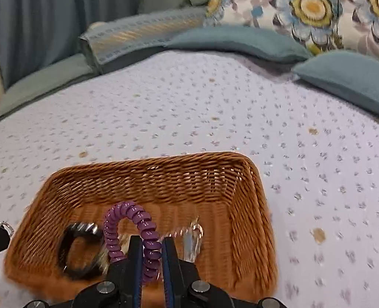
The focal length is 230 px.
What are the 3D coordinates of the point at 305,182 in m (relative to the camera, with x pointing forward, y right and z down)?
(0.321, 0.185, 0.038)

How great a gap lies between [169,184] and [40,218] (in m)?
0.18

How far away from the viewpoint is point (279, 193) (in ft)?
0.98

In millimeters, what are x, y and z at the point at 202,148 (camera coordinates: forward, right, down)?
(397, 23, -9)

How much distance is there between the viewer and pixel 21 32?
4.642 ft

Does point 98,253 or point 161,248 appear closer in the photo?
point 161,248

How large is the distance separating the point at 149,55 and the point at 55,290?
1068 millimetres

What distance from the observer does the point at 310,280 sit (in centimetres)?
19.3

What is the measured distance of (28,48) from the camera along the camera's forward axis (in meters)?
1.53

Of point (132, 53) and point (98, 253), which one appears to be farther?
point (132, 53)

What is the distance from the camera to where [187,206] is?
288mm

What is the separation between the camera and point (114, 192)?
0.30 metres

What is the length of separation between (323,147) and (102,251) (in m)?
0.41

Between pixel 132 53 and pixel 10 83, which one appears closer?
pixel 132 53

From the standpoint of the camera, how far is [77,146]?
1.490 ft

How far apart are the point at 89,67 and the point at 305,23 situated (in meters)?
1.15

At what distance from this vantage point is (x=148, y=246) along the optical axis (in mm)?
112
